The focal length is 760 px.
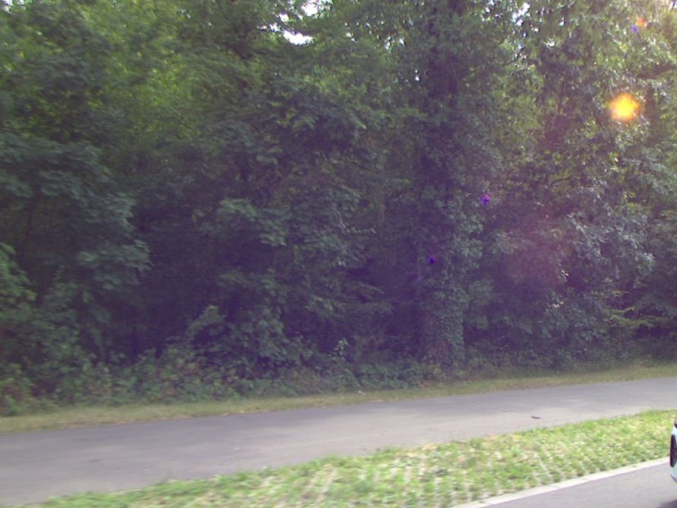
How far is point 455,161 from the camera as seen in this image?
1608 cm

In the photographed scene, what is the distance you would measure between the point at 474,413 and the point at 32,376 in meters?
6.80

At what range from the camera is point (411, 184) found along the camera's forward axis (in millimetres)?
17205

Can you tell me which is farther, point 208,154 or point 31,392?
point 208,154

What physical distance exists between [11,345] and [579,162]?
14.3 m

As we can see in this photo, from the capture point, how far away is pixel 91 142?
14227mm

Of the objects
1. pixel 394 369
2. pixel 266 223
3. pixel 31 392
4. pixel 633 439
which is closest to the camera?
pixel 633 439

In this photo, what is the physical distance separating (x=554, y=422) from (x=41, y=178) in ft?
28.8

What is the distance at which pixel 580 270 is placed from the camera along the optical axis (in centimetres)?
2128

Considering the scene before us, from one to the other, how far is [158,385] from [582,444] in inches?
253

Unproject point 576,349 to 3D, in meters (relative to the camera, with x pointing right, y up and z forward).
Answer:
(7.53, -2.89, 23.37)

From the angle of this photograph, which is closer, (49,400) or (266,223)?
(49,400)

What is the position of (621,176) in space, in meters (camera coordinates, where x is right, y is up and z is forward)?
(7.87, 2.07, 20.95)

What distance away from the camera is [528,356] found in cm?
1831

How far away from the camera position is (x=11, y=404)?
1027 cm

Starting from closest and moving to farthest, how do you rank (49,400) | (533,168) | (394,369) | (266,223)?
(49,400) < (266,223) < (394,369) < (533,168)

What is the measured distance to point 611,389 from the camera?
564 inches

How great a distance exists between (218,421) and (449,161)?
8.85 meters

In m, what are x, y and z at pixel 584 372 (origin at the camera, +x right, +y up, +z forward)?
(5.90, -2.72, 17.73)

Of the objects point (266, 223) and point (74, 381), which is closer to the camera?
point (74, 381)

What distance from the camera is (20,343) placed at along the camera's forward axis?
1193 cm

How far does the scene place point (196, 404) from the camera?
10939 millimetres

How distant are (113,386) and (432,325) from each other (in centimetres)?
773
